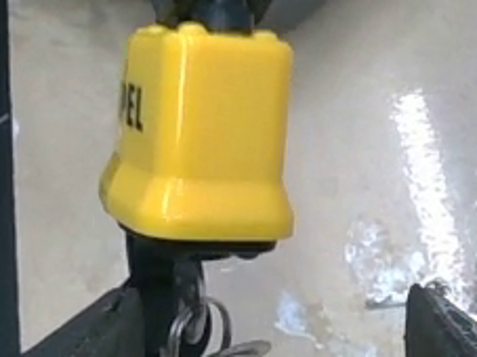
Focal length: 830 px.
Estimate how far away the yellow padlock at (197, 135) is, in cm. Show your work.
Physical size ≈ 3.5 cm
Endpoints: (197, 24), (197, 242)
Size in the image = 242 - 24 = 218 px
Depth = focal length × physical size / size in the image = 830 × 3.5 / 218 = 13.3 cm
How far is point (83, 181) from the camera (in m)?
0.454
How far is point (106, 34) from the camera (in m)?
0.487
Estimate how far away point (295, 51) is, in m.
0.466
